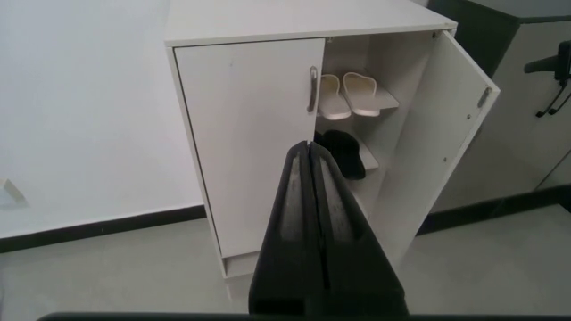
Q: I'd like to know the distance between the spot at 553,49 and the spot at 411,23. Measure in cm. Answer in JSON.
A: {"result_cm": 42.9}
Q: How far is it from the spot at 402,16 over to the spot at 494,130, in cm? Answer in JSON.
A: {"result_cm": 50.4}
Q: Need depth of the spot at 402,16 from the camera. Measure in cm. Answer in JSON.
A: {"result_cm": 60.1}
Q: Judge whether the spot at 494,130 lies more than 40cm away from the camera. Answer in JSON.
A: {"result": true}
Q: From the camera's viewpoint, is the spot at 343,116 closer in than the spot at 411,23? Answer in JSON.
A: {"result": false}
